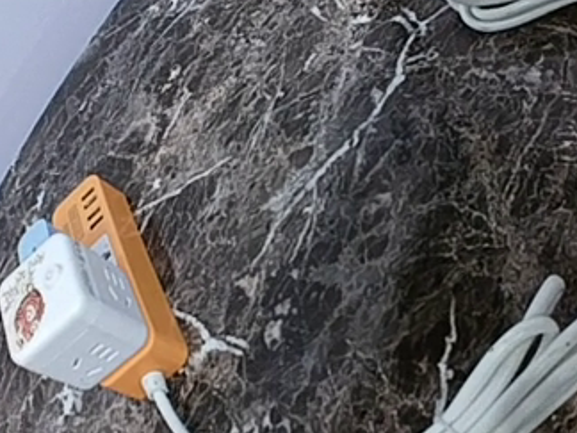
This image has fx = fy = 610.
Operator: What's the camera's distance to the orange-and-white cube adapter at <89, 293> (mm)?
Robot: Around 290mm.
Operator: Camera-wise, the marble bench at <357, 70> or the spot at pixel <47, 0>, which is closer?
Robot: It looks like the marble bench at <357, 70> is nearer.
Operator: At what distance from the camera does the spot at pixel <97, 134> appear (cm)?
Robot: I'd say 50.3cm.
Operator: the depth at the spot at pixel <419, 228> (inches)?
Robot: About 12.2in from the camera.
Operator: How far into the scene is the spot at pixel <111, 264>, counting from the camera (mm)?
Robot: It's 339mm away.
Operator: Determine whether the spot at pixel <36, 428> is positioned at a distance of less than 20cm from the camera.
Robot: nope
